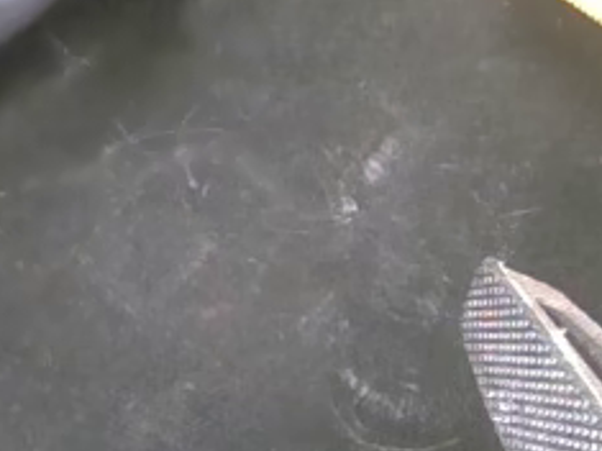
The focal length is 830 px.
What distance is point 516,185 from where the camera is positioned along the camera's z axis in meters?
0.294

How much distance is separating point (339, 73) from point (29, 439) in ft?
0.553

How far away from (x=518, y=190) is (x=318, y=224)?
6.3cm

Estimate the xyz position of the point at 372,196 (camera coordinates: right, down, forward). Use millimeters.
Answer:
(22, -9, 295)

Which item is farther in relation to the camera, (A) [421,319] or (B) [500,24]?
(B) [500,24]

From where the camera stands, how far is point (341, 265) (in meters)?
0.286

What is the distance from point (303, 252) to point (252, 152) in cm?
4.2

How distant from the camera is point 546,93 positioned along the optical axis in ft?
1.005

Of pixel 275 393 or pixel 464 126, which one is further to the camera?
pixel 464 126

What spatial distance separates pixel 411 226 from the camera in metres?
0.290

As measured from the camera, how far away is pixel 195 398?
0.884 ft

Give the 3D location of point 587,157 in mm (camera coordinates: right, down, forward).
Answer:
(88, -20, 297)

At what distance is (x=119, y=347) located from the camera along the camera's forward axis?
0.278 metres

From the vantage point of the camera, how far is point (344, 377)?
271 millimetres

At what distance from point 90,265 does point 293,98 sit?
3.67 inches

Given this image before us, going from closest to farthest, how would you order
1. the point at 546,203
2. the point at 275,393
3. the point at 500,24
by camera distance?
the point at 275,393 → the point at 546,203 → the point at 500,24

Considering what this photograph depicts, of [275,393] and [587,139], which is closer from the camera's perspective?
[275,393]

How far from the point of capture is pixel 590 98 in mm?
305

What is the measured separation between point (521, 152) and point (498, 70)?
3.2cm

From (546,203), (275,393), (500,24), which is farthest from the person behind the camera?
(500,24)

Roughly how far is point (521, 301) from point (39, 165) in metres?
0.230

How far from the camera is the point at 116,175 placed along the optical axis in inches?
11.94

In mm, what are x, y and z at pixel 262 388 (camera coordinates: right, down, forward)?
(-12, 52, 270)
